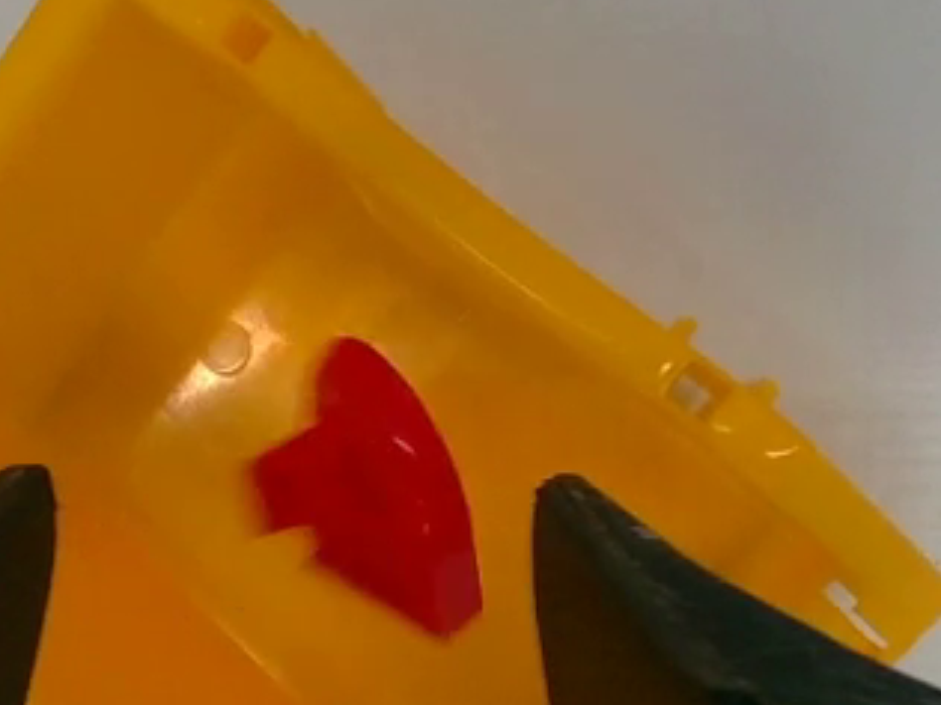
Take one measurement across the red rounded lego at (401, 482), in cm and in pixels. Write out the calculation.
Physical size ≈ 3.8 cm
Edge pixels: (340, 575), (436, 432)
Apparent size = √((436 − 340)² + (575 − 432)²) = 172 px
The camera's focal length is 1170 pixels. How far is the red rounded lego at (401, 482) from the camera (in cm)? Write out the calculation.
Distance from the camera = focal length × physical size ÷ apparent size = 1170 × 3.8 ÷ 172 = 25.8 cm
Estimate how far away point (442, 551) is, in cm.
24.4
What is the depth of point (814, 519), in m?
0.172
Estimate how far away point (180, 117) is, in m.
0.233
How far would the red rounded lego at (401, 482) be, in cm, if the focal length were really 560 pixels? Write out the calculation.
Distance from the camera = focal length × physical size ÷ apparent size = 560 × 3.8 ÷ 172 = 12.4 cm
